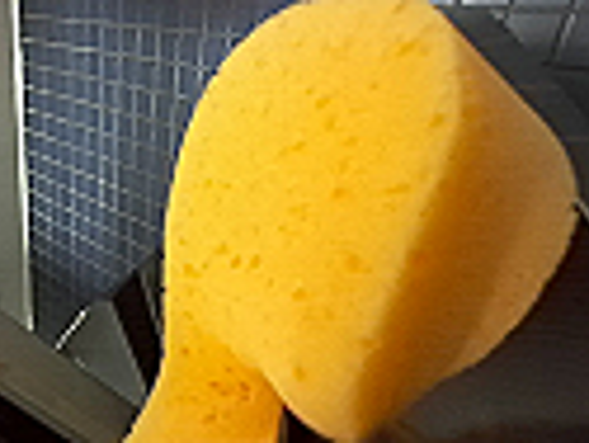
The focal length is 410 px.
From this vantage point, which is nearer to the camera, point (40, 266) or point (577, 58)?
point (577, 58)

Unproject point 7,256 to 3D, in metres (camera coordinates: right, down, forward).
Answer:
(-0.792, 0.097, 1.062)

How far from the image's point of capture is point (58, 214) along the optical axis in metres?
0.983

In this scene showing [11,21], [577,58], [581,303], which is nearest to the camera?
[581,303]

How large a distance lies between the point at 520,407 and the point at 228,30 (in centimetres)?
59.8

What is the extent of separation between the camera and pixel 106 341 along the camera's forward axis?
0.470 metres

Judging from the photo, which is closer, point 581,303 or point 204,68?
point 581,303

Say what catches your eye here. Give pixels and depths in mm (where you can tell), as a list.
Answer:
- blue tiled floor (96, 143): 852 mm
- sponge (346, 214)

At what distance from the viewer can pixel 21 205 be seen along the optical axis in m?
1.056

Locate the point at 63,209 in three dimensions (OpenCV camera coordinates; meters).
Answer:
(-0.571, -0.029, 0.969)

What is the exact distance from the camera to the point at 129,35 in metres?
0.740

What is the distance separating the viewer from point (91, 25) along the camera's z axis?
0.789m

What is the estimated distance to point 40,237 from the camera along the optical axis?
3.464 feet

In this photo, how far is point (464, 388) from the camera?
244mm

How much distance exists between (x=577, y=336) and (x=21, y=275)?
129.4 centimetres

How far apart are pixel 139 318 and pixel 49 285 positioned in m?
0.788

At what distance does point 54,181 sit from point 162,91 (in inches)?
17.72

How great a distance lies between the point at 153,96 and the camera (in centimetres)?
73.7
